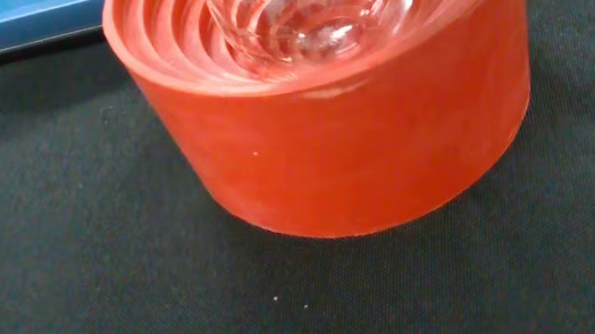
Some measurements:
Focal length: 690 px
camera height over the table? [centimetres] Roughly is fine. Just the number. 13
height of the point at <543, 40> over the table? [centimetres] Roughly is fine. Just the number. 0
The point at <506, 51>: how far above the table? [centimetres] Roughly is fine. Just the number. 3
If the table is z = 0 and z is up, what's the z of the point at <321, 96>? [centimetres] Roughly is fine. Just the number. 5
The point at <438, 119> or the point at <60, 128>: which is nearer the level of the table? point at <60, 128>
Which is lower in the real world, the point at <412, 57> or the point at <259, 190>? point at <259, 190>
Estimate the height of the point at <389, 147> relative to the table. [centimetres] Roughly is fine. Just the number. 3
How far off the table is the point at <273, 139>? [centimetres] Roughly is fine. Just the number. 4
